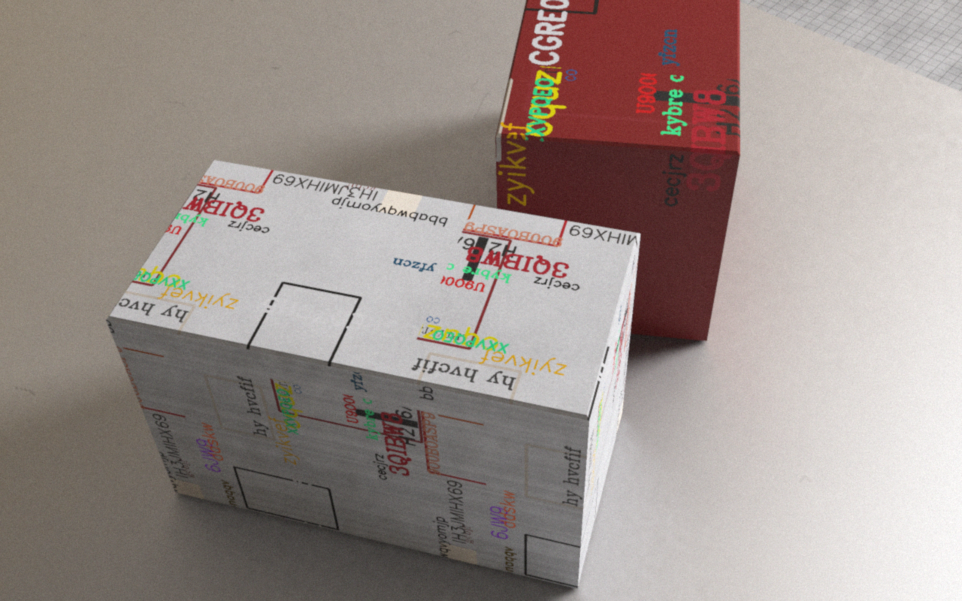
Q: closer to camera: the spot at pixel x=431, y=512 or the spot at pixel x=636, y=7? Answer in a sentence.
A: In the depth comparison of the spot at pixel x=431, y=512 and the spot at pixel x=636, y=7, the closer one is the spot at pixel x=431, y=512.
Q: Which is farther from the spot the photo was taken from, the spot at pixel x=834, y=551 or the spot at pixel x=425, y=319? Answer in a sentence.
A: Between the spot at pixel x=834, y=551 and the spot at pixel x=425, y=319, the one lying at greater depth is the spot at pixel x=834, y=551.
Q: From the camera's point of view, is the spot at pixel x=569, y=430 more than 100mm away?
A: Yes.
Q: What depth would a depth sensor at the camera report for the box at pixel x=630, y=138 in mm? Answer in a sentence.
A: The distance from the camera to the box at pixel x=630, y=138 is 310mm.
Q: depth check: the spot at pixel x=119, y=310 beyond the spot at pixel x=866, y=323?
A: No.
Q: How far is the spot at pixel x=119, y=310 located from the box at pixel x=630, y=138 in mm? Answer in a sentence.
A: Measured point to point, the spot at pixel x=119, y=310 and the box at pixel x=630, y=138 are 140mm apart.
